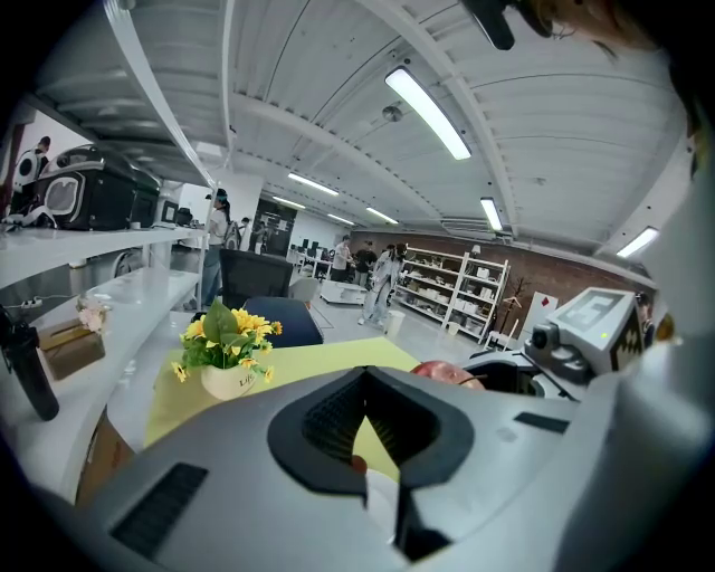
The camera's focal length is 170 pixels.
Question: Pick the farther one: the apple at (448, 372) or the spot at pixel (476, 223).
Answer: The spot at pixel (476, 223) is deeper.

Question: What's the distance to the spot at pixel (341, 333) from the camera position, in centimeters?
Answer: It's about 236.0 cm away.

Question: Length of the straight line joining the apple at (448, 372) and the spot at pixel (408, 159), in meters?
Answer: Roughly 3.174 m in a straight line.

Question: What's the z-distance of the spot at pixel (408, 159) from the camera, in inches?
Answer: That's 92.7 in.

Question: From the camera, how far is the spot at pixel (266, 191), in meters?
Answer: It's 4.512 m away.

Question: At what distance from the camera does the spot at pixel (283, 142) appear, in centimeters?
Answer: That's 245.3 cm.

